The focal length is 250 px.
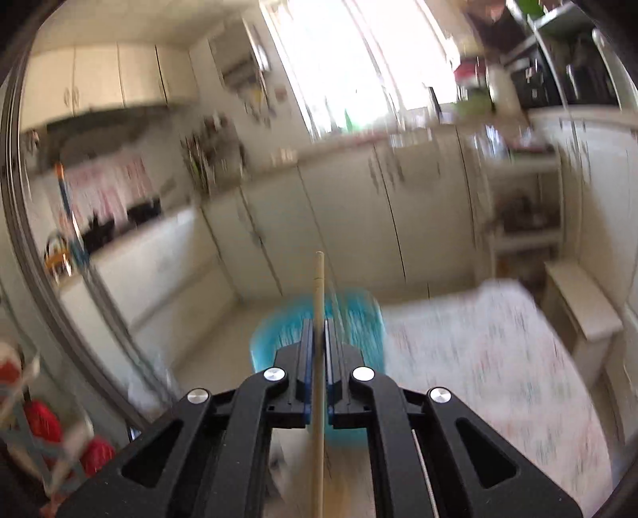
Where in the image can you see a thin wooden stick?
[318, 279]

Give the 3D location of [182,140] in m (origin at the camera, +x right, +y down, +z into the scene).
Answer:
(-1.171, -1.085, 1.649)

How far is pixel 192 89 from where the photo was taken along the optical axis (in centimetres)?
141.6

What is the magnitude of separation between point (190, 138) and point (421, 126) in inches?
70.44

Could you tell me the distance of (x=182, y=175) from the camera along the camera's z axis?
180.7cm

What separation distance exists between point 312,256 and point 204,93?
5.493ft

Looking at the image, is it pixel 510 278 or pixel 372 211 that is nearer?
pixel 510 278

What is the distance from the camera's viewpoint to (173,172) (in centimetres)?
173.6

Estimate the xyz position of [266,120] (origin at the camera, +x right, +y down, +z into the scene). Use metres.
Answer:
(-0.380, -1.054, 1.510)

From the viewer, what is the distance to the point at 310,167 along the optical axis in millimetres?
1082

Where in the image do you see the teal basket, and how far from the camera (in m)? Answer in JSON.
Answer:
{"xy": [359, 318], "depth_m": 0.244}

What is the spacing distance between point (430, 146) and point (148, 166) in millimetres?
1963

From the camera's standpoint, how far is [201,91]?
1491 mm

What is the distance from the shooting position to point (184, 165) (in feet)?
5.766

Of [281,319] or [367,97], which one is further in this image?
[367,97]

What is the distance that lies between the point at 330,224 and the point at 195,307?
894mm

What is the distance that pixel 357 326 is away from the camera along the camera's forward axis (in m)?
0.241

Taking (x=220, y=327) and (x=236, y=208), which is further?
(x=220, y=327)

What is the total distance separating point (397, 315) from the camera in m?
0.447
